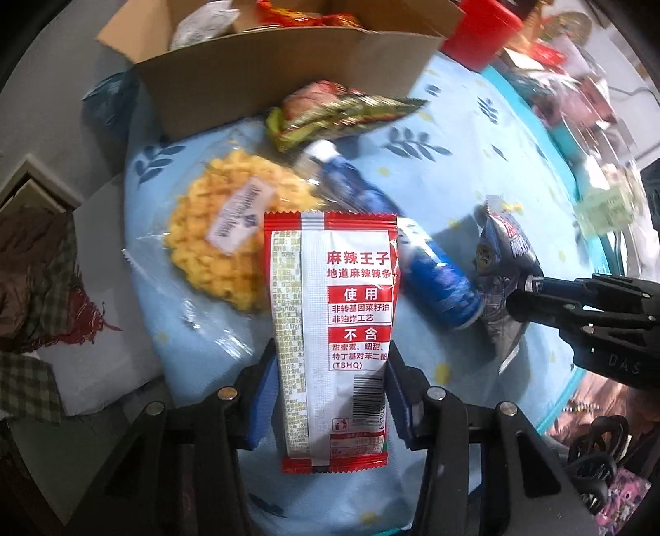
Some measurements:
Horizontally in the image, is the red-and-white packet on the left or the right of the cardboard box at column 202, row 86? right
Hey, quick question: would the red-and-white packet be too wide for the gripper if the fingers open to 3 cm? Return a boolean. true
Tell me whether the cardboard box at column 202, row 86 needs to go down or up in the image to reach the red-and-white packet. down
